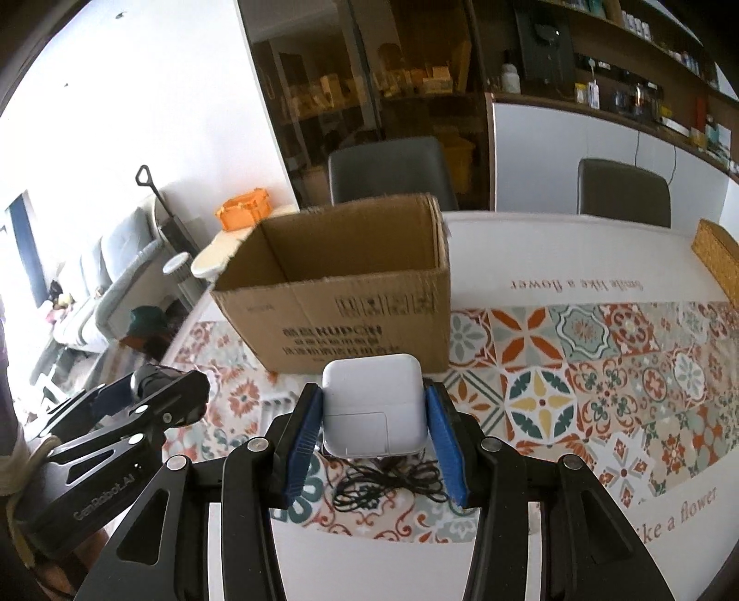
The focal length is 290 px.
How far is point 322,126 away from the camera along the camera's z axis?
96.4cm

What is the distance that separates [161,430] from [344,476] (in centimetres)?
19.9

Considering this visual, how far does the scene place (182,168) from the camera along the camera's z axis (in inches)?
53.30

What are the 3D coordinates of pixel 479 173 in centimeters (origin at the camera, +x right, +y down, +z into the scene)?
(44.9, -61.6, 103.7)

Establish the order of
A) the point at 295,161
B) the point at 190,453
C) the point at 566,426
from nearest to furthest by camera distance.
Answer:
the point at 566,426, the point at 190,453, the point at 295,161

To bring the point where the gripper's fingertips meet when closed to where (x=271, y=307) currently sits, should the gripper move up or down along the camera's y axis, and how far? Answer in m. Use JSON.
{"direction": "up", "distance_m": 0.046}

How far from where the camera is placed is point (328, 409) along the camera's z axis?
4.53 inches

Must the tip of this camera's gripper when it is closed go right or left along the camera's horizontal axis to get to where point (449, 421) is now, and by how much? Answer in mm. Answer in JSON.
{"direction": "right", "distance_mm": 24}

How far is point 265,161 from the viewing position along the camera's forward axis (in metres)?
1.338

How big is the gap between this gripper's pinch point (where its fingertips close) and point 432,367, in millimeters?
189

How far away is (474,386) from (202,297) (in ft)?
1.804

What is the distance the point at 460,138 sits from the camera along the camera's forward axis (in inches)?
37.60

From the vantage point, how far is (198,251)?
5.447ft

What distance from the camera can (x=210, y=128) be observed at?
1.182 metres

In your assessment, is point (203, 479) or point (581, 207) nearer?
point (203, 479)

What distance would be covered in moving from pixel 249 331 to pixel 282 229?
0.147m

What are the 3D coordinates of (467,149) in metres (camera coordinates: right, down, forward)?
(0.382, -0.689, 0.968)

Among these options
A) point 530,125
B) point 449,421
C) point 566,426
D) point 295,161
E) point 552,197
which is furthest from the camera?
point 295,161

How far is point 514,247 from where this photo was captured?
1.506 feet

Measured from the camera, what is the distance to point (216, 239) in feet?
4.661

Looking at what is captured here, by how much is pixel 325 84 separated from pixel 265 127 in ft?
1.781

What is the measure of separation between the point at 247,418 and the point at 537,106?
1148mm

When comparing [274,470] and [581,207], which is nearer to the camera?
[274,470]

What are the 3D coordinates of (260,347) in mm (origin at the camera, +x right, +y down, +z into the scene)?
(-130, 34, 308)

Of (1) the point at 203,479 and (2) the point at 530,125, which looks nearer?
(1) the point at 203,479

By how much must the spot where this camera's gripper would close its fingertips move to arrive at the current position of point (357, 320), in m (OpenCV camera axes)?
(-0.016, -0.035, 0.125)

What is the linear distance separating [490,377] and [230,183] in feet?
5.788
